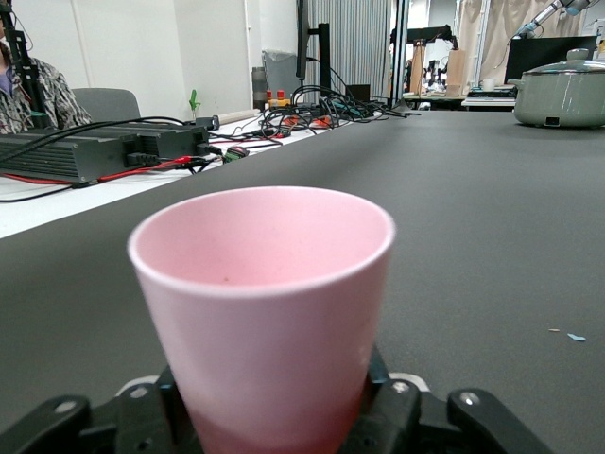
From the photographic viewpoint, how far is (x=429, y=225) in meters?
0.325

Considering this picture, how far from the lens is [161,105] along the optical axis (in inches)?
101.31

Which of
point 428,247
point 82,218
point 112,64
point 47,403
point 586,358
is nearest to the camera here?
point 47,403

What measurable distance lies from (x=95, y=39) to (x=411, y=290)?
2.561 m

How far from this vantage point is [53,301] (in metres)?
0.221

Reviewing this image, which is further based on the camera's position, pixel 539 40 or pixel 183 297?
pixel 539 40

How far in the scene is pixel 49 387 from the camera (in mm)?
157

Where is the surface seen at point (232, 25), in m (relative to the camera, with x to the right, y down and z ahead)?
(-0.501, -1.404, 2.481)

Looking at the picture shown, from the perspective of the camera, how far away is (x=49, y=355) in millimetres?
176

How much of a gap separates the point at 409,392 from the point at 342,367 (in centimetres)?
3.0

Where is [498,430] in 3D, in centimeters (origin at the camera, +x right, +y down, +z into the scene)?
(4.9, 5.1, 9.2)

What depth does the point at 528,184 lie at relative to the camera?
0.448m

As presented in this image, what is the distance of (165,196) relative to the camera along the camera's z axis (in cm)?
43.0

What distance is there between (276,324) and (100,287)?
0.202 m

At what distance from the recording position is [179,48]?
2.669 m

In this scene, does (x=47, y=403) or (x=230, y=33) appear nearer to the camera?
(x=47, y=403)

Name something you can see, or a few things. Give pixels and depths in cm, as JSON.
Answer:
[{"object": "cup", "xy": [264, 312], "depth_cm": 7.6}]

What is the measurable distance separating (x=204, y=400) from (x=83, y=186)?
1.661 feet
